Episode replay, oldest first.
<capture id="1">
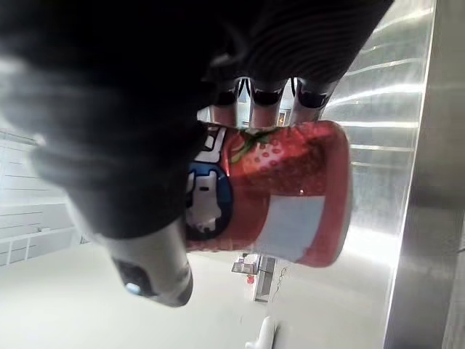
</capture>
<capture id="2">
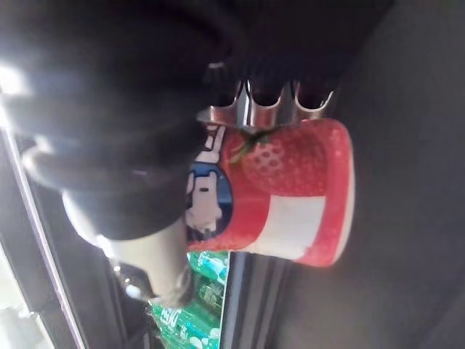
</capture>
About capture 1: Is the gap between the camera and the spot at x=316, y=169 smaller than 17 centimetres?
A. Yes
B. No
A. Yes
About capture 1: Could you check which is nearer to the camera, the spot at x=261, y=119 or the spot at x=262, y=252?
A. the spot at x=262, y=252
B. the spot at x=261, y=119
A. the spot at x=262, y=252
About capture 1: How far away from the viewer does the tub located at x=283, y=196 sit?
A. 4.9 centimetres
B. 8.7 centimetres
B. 8.7 centimetres
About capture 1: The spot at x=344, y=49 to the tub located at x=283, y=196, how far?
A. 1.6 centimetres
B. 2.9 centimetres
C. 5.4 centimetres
C. 5.4 centimetres
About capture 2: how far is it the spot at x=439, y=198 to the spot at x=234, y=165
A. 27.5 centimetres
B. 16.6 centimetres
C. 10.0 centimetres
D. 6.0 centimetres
B. 16.6 centimetres
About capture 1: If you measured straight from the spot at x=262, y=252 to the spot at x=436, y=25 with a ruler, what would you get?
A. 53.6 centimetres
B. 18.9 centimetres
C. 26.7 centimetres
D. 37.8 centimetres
C. 26.7 centimetres
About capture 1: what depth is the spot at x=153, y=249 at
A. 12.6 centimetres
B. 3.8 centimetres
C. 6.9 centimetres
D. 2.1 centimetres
C. 6.9 centimetres
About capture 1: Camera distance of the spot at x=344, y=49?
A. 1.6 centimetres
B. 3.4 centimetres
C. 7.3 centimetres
C. 7.3 centimetres
